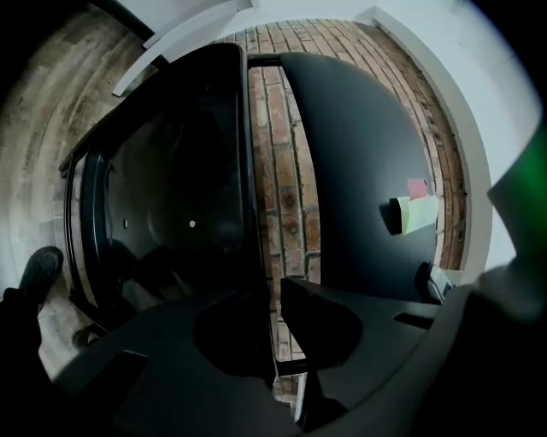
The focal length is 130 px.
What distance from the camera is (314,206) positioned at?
0.309 metres

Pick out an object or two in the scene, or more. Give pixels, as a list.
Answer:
- seat (171, 212)

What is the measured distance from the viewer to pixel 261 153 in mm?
322

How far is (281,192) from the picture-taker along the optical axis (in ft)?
1.052

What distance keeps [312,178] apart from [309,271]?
0.241 m

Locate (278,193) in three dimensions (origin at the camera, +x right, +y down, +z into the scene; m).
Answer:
(0.015, -0.058, 0.323)

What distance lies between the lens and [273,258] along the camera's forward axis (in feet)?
1.103

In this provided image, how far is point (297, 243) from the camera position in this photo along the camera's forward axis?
0.322m

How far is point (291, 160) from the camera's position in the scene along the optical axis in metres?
0.311

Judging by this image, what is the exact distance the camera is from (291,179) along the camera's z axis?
0.314 metres

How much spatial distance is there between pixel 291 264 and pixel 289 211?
14.0 cm

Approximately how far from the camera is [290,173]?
1.030ft

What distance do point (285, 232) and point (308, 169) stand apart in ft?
0.558

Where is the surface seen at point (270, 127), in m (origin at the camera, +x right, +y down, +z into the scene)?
(-0.005, -0.244, 0.314)

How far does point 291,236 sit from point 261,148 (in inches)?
9.65
